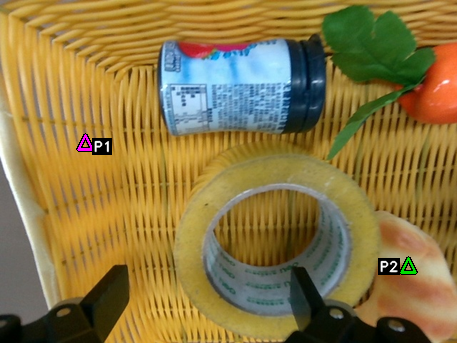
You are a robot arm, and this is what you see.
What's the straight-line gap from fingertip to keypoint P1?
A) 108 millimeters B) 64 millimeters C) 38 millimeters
A)
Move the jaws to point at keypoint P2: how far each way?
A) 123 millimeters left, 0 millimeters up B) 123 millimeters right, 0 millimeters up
B)
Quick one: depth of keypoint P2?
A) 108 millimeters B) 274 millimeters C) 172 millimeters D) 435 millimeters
C)
